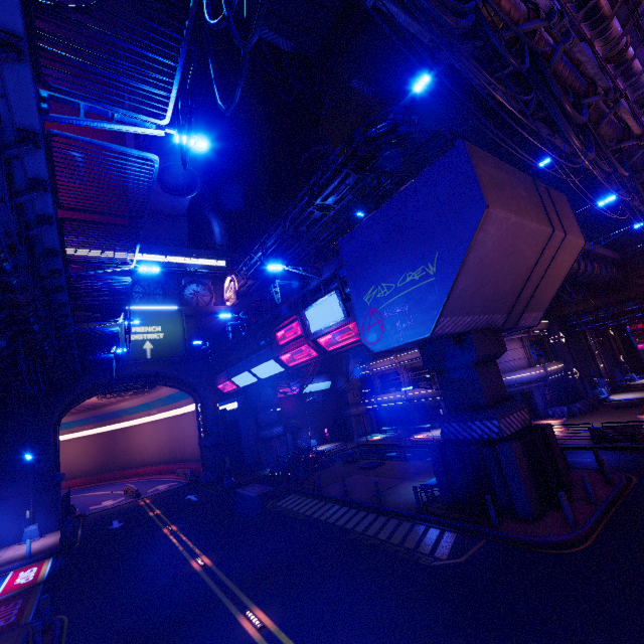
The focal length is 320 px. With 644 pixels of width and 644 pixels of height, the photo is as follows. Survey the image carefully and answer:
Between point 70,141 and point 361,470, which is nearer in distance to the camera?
point 361,470

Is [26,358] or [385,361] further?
[385,361]

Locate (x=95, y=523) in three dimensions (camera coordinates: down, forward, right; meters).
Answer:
(16.12, 25.73, -18.13)

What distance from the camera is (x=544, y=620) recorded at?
7613mm

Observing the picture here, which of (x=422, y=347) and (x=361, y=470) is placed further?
(x=361, y=470)

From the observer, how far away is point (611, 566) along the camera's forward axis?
8969 millimetres

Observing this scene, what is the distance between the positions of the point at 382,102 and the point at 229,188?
39986 mm

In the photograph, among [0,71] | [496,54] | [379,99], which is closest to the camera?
[0,71]

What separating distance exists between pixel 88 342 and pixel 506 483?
25.1 metres

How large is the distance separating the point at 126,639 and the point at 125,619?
1.41 m

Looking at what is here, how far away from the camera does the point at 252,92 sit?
65312mm

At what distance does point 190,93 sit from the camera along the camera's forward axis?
20.1ft

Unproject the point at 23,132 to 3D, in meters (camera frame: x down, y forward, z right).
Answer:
(-3.76, 6.38, -5.91)

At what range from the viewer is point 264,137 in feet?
212

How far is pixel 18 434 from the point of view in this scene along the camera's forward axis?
25891 millimetres

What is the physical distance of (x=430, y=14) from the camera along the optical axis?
5703 mm

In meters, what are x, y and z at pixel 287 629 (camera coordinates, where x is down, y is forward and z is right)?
(8.69, 9.10, -0.98)

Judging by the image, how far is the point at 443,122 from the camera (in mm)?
17719

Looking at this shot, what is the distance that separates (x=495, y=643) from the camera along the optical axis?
7.26 meters

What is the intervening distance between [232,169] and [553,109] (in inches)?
2593

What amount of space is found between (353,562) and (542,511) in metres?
7.45

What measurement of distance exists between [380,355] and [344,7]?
3600 cm

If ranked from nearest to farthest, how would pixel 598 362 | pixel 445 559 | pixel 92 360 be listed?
pixel 445 559
pixel 92 360
pixel 598 362
